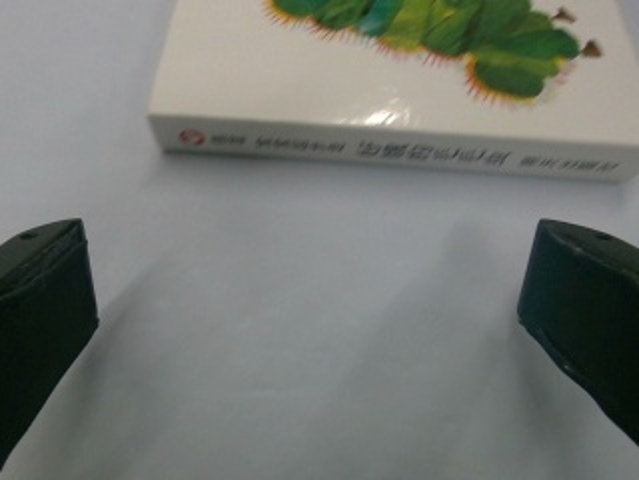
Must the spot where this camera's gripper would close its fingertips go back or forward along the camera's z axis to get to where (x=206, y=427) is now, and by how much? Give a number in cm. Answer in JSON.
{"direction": "back", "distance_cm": 1.9}

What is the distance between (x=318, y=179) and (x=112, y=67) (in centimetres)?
7.7

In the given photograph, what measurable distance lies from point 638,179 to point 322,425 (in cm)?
11.1

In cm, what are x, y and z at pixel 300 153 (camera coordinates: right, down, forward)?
(-0.5, -2.4, 11.9)

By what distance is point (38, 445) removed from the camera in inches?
3.46

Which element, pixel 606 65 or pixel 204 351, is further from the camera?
pixel 606 65

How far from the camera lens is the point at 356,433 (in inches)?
3.76

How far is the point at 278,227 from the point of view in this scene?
4.50 inches

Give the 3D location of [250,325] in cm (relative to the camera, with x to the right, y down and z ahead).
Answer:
(-1.7, 2.0, 10.3)

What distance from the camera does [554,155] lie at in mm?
118

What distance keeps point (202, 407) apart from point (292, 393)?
0.02 meters

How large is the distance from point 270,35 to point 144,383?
0.10m

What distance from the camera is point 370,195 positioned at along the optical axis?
121mm

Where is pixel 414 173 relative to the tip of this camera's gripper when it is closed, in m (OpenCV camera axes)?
(0.027, -0.021, 0.013)

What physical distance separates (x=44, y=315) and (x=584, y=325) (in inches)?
3.35

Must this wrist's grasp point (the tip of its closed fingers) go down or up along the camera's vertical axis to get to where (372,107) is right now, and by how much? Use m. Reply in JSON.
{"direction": "up", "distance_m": 0.036}

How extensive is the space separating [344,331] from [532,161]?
6.8 cm

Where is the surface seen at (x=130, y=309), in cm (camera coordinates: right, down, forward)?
(-4.6, 1.7, 10.2)

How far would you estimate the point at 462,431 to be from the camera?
0.320ft

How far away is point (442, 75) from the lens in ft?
0.39

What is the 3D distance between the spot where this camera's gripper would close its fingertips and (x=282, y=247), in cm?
0.9

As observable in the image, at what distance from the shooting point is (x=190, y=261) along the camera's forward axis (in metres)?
0.11

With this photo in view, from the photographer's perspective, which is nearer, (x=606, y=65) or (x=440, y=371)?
(x=440, y=371)

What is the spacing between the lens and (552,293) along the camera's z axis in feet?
0.25

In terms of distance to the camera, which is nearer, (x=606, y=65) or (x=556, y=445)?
(x=556, y=445)
